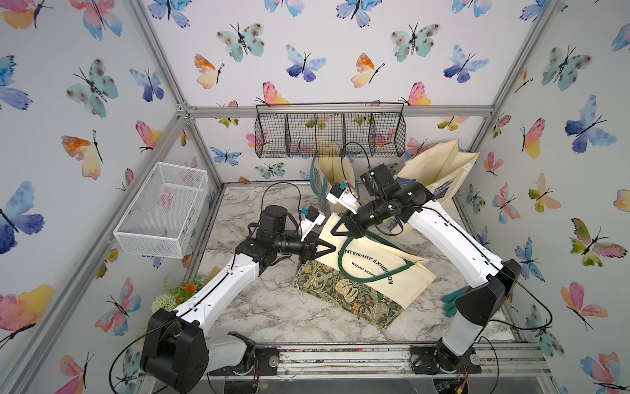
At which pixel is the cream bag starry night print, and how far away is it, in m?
(444, 162), 1.072 m
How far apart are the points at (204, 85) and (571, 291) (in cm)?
131.5
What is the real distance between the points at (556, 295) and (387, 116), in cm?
77.0
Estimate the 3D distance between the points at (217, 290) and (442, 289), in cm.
78.0
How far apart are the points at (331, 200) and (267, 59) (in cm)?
57.0
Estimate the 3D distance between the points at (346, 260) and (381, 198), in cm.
22.9
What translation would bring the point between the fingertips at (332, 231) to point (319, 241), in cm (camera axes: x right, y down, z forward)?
-3.5, 2.4, -3.4
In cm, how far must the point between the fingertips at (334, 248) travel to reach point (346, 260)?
5.4
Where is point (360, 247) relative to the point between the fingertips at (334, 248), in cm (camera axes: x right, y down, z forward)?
7.0, -0.7, -2.7
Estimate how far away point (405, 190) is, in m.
0.535
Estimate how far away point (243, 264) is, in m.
0.544
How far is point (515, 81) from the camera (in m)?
0.854
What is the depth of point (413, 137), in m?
1.086
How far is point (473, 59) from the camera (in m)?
0.839
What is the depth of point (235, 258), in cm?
55.2
